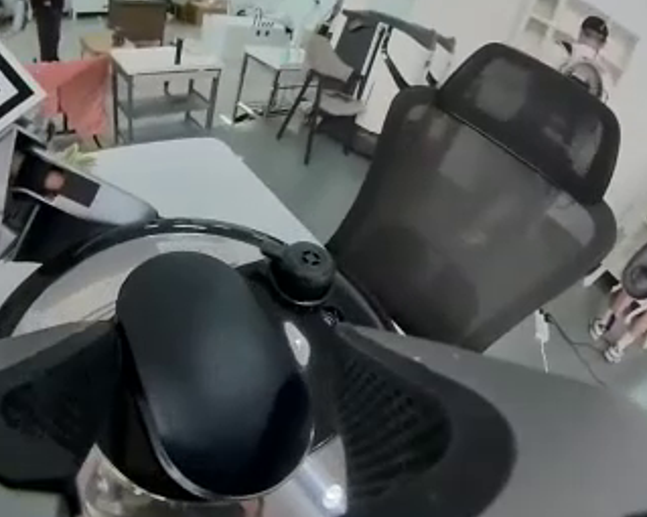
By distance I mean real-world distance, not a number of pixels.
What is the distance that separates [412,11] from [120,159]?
3.60 metres

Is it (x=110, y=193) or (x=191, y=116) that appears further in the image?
(x=191, y=116)

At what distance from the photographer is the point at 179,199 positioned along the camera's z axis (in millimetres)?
498

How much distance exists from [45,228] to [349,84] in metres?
2.42

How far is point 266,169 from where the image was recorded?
6.517 ft

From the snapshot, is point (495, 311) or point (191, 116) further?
point (191, 116)

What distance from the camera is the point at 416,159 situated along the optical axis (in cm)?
64.7

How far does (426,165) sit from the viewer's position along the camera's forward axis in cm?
64.2

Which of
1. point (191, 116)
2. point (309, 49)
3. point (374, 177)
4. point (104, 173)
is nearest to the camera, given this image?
point (104, 173)

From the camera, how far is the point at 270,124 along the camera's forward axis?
2.40 m

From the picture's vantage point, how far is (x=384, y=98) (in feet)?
7.05

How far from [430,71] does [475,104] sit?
8.136 feet

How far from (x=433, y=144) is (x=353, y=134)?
6.221 ft

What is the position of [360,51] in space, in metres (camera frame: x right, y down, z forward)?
(0.358, -1.488, 2.003)

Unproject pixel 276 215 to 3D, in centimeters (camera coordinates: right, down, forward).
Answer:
(-8.4, -7.7, 56.3)

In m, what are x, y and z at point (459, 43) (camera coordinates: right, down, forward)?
(1.501, -1.989, 2.627)

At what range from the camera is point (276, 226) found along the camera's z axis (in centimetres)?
54.9

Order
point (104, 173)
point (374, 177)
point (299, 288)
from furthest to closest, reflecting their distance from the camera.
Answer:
point (374, 177)
point (104, 173)
point (299, 288)

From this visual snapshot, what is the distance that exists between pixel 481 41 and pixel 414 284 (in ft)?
9.91

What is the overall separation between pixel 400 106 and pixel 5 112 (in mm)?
685

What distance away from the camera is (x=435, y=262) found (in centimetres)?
69.7

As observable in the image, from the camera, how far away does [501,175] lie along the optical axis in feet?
1.89
